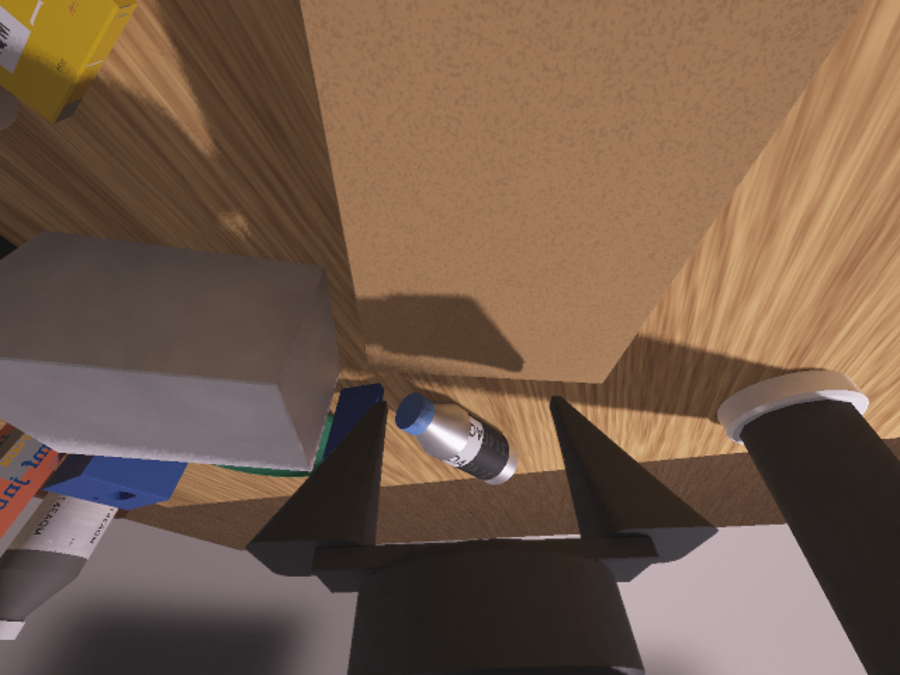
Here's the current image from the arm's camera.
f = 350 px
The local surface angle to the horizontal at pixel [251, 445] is 0 degrees.
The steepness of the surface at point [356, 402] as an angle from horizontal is 90 degrees.
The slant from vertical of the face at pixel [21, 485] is 0 degrees.
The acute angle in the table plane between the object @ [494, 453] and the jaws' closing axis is 50 degrees.
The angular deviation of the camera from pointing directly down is 49 degrees.
